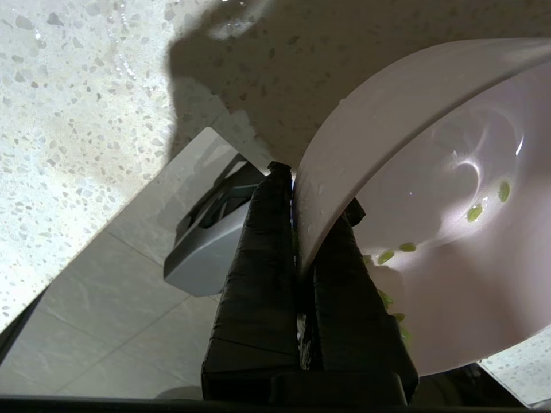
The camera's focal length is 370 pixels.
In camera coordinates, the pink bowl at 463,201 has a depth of 172 mm.
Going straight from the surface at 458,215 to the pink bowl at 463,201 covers 7 mm.
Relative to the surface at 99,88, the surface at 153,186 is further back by 28 mm.
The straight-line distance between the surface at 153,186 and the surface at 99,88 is 48 mm.
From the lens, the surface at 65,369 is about 1928 mm away.
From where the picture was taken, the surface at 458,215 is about 175 mm away.
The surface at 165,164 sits 164 mm from the camera.
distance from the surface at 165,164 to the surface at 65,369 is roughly 2258 mm
